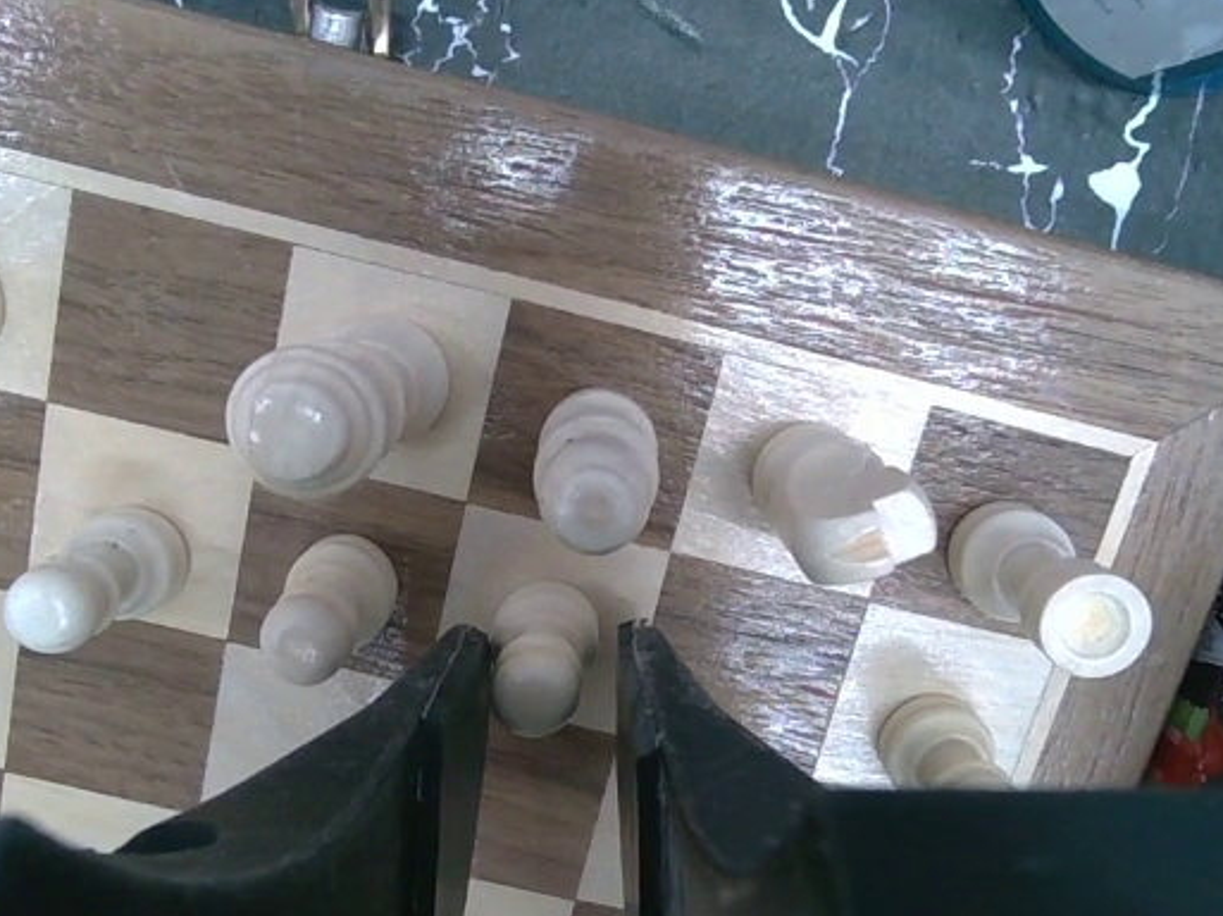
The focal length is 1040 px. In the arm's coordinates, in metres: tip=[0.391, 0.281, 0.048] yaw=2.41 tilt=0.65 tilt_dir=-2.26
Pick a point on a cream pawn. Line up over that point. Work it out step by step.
Cream pawn: pixel (542, 659)
Spot straight below the gripper: (545, 648)
Error right in the picture ~ 0.000 m
Error up in the picture ~ 0.000 m
Picture right, in the arm's axes = (cos(yaw), sin(yaw)) = (cos(2.41), sin(2.41)) = (-0.744, 0.668)
Picture up, in the arm's axes = (-sin(yaw), cos(yaw)) = (-0.668, -0.744)
Move = error right * picture right + error up * picture up = 0.000 * (-0.744, 0.668) + 0.000 * (-0.668, -0.744) = (0.000, 0.000) m
Goal = tip + move = (0.391, 0.281) + (0.000, 0.000) = (0.391, 0.281) m
Distance to move = sqrt(0.000**2 + 0.000**2) = 0.000 m
Already lined up (within 0.02 m)? 0.000 < 0.02, so yes
